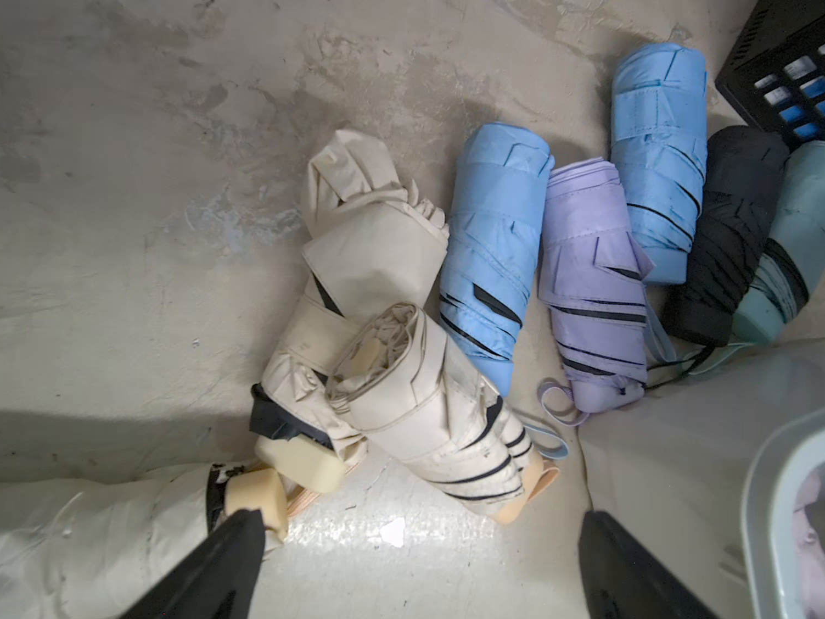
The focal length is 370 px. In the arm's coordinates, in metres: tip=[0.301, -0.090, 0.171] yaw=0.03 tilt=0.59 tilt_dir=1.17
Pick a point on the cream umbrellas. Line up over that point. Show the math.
Cream umbrellas: pixel (416, 399)
Spot straight below the gripper: (380, 449)
Gap right in the image: about 0.014 m
Gap up in the image: about 0.023 m
Image right, in the arm's axes = (cos(yaw), sin(yaw)) = (cos(0.03), sin(0.03)) = (1.000, 0.030)
Image up, in the arm's axes = (-sin(yaw), cos(yaw)) = (-0.030, 1.000)
Move = gap right * image right + gap up * image up = 0.014 * (1.000, 0.030) + 0.023 * (-0.030, 1.000) = (0.013, 0.023) m
Goal = tip + move = (0.301, -0.090) + (0.013, 0.023) = (0.314, -0.067) m
Distance to move = sqrt(0.013^2 + 0.023^2) = 0.026 m
Lined up already (within 0.02 m)? 0.026 >= 0.02, so no
